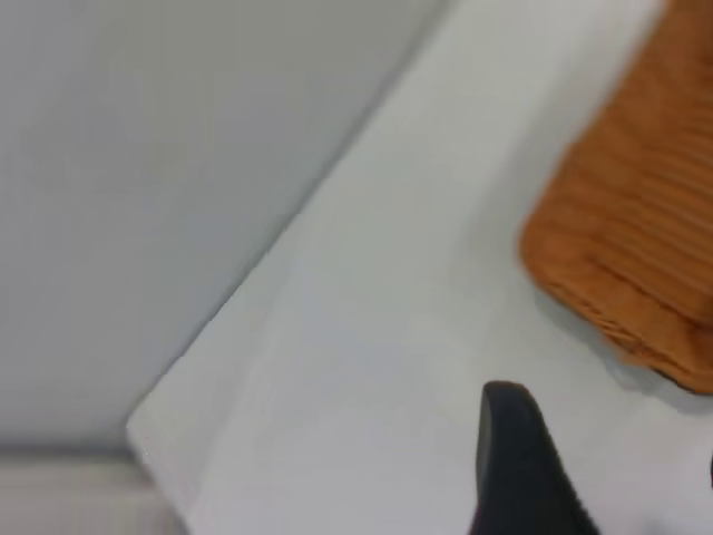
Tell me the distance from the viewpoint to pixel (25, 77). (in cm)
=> 60.0 cm
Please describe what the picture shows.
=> The picture shows a folded orange-brown ribbed cloth on a white surface beside a grey area, with a dark gripper finger visible at the bottom.
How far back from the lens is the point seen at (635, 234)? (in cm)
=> 61.0 cm
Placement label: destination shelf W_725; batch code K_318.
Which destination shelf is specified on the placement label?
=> The specified destination shelf is W_725.
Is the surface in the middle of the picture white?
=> Yes, the surface in the middle of the picture is white.
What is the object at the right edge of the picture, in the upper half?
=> It is a folded, ribbed cloth of an orange-brown colour.
